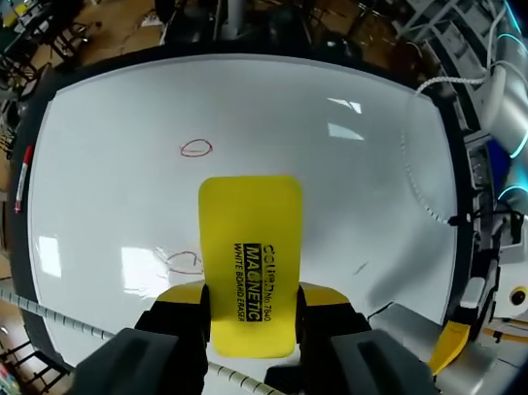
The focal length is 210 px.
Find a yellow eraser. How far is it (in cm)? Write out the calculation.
Location: (249, 214)
Endpoints: (203, 266), (299, 266)
Size in pixels = 299 - 203 = 96 px
Physical size: about 4.3 cm
Distance from the camera = focal length * physical size / size in pixels = 210 * 4.3 / 96 = 9.4 cm
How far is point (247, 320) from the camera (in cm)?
8.7
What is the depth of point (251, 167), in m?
0.253
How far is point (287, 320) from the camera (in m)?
0.086
